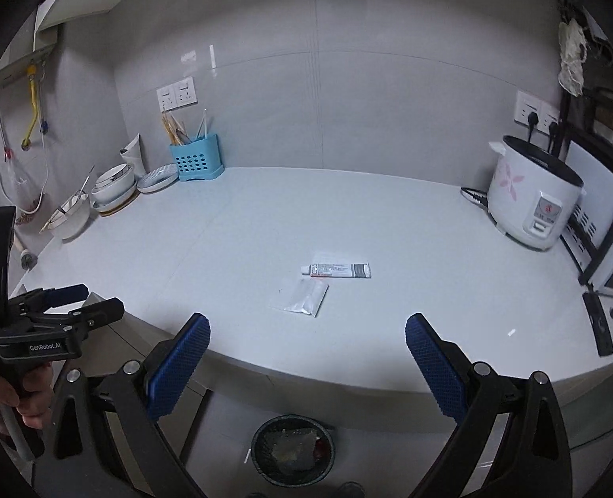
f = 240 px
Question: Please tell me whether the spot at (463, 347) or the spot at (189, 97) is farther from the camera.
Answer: the spot at (189, 97)

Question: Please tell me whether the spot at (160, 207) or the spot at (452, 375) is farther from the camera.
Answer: the spot at (160, 207)

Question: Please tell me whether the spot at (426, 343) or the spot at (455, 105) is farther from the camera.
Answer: the spot at (455, 105)

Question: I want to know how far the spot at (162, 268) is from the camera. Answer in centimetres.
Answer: approximately 42.2 centimeters

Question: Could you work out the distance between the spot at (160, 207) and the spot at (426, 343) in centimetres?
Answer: approximately 71.4 centimeters

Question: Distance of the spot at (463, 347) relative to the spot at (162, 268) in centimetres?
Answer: approximately 53.2 centimeters

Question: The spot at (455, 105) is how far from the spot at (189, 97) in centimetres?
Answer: approximately 75.0 centimeters

